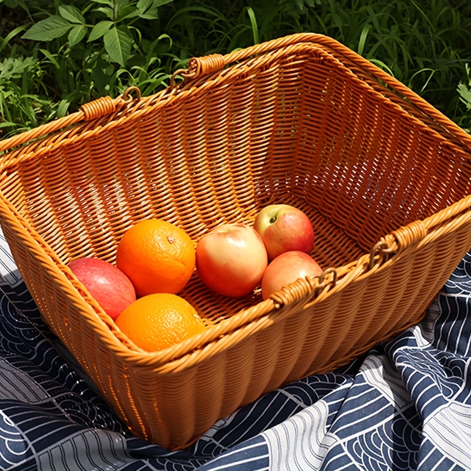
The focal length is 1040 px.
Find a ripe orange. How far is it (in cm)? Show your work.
Pixel: (159, 321)
Endpoints: (116, 324), (202, 319)
Apparent size = sqrt((202 - 116)^2 + (324 - 319)^2) = 86 px
Real size: about 7.9 cm
Depth = focal length * real size / apparent size = 1040 * 7.9 / 86 = 95.5 cm
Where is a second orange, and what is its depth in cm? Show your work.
Pixel: (156, 256)
Endpoints: (121, 238), (191, 275)
Apparent size = sqrt((191 - 121)^2 + (275 - 238)^2) = 79 px
Real size: about 8.1 cm
Depth = focal length * real size / apparent size = 1040 * 8.1 / 79 = 106.6 cm
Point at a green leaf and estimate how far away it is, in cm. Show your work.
Pixel: (48, 29)
Endpoints: (21, 36), (69, 23)
Apparent size = sqrt((69 - 21)^2 + (36 - 23)^2) = 50 px
Real size: about 5.9 cm
Depth = focal length * real size / apparent size = 1040 * 5.9 / 50 = 122.7 cm
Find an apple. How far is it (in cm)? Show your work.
Pixel: (231, 259)
Endpoints: (229, 224), (234, 297)
Apparent size = sqrt((234 - 229)^2 + (297 - 224)^2) = 73 px
Real size: about 7.7 cm
Depth = focal length * real size / apparent size = 1040 * 7.7 / 73 = 109.7 cm
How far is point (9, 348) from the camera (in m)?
1.075
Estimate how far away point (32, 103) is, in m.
1.363
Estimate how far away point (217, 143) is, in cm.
118.8
